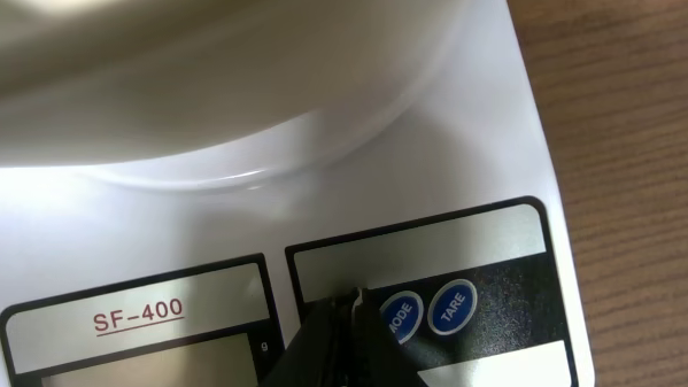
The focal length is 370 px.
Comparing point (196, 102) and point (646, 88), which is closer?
point (196, 102)

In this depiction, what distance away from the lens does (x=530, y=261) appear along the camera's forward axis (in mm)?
95

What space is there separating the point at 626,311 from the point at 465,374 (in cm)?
5.8

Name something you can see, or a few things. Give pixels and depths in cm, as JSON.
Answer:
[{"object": "blue MODE button", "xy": [401, 315], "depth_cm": 9.4}, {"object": "TARE button", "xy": [450, 306], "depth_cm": 9.4}, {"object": "white scale", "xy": [517, 134], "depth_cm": 9.7}]

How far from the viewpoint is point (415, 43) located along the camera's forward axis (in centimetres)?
9.7

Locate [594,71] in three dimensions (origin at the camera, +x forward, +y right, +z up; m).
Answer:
(0.119, 0.082, 0.040)

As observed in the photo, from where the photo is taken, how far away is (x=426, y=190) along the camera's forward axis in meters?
0.095

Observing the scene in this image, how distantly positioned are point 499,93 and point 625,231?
0.205 feet

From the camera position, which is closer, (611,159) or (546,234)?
(546,234)

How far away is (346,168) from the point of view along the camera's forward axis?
96 mm

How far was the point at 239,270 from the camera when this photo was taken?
0.308ft

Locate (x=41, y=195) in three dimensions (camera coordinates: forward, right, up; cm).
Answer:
(9.4, -7.6, -0.1)

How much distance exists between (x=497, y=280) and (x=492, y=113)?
44 millimetres

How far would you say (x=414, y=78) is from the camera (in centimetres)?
9.7

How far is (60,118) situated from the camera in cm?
9.2

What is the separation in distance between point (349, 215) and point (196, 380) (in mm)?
57

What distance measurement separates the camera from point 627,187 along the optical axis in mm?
115
